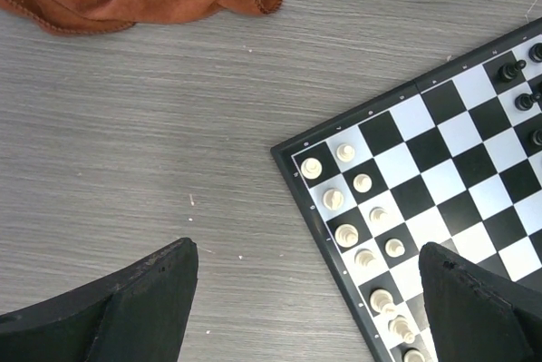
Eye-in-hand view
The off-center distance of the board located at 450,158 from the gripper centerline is 12.5 centimetres to the right.
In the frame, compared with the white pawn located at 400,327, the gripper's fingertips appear higher.
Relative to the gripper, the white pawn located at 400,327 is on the right.
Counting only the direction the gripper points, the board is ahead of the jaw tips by 17.1 centimetres.
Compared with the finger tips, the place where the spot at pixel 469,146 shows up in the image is higher.
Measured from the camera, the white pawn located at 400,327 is 33.4 centimetres away.
